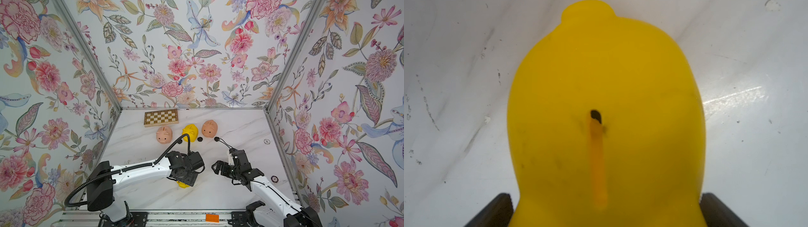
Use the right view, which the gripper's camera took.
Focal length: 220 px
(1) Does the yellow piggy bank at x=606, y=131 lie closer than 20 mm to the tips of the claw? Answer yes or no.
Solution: no
